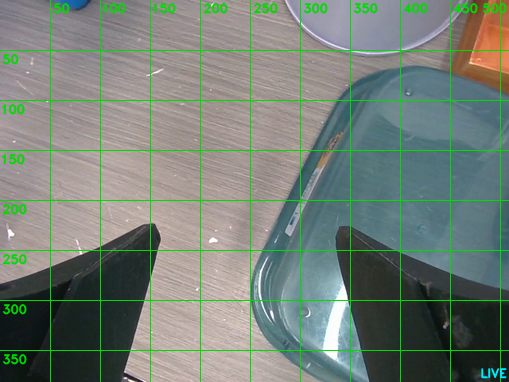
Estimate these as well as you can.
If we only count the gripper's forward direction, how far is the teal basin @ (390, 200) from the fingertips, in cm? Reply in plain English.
The teal basin @ (390, 200): 10.1 cm.
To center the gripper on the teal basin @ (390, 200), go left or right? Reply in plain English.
The teal basin @ (390, 200)? right.
